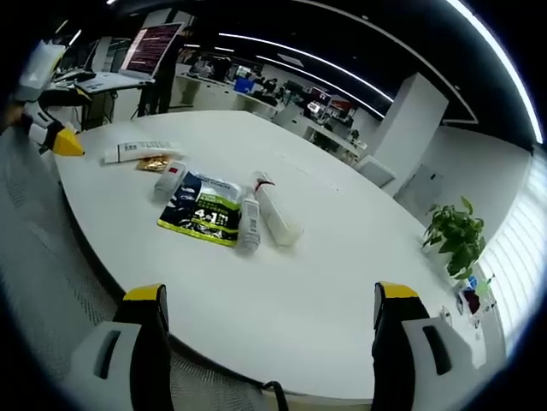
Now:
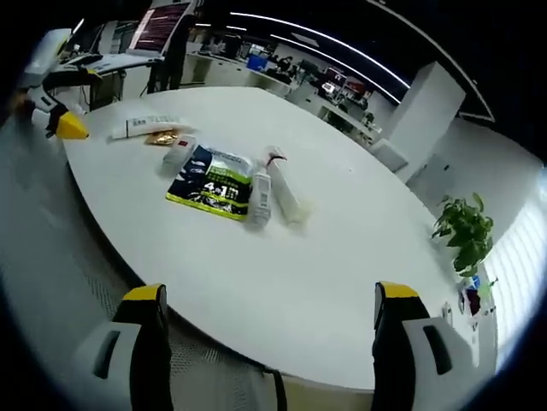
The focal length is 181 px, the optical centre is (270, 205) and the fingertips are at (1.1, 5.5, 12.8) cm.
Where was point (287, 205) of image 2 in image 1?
[275, 227]
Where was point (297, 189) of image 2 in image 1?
[285, 212]
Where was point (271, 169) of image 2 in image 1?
[259, 194]
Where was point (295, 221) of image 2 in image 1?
[284, 245]
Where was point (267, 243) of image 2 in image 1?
[257, 267]
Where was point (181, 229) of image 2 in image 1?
[173, 254]
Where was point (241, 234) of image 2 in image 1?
[232, 259]
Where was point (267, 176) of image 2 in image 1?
[255, 202]
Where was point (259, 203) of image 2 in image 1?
[248, 228]
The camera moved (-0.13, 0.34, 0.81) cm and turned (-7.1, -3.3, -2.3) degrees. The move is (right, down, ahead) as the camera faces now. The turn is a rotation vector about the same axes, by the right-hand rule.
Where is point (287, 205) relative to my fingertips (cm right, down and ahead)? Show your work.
In image 1: (275, 227)
Lens distortion: small
Without the rotation = (275, 227) rotated by (7.1, 3.3, 2.3) degrees = (285, 205)
Disparity in x = 285 − 287 = -2 px, too small to triangulate
Depth ≈ 27.3 cm
Right of the camera = (x − centre x) × depth / focal length = (287 − 270) × 27.3 / 181 = 2.6 cm
Down from the camera = (y − centre y) × depth / focal length = (205 − 205) × 27.3 / 181 = 0.0 cm
Offset = (right, down, depth) − fingertips = (2.6, 0.0, 27.3) − (1.1, 5.5, 12.8) = (1.5, -5.5, 14.5) cm
Would the fingertips close on that exact spot? no
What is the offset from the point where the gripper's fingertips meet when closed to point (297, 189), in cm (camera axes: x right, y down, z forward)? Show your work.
In image 1: (285, 212)
Lens distortion: small
Without the rotation = (285, 212) rotated by (7.1, 3.3, 2.3) degrees = (296, 190)
Disparity in x = 296 − 297 = -1 px, too small to triangulate
Depth ≈ 27.8 cm
Right of the camera = (x − centre x) × depth / focal length = (297 − 270) × 27.8 / 181 = 4.1 cm
Down from the camera = (y − centre y) × depth / focal length = (189 − 205) × 27.8 / 181 = -2.5 cm
Offset = (right, down, depth) − fingertips = (4.1, -2.5, 27.8) − (1.1, 5.5, 12.8) = (3.0, -8.0, 15.0) cm
Would the fingertips close on that exact spot? no
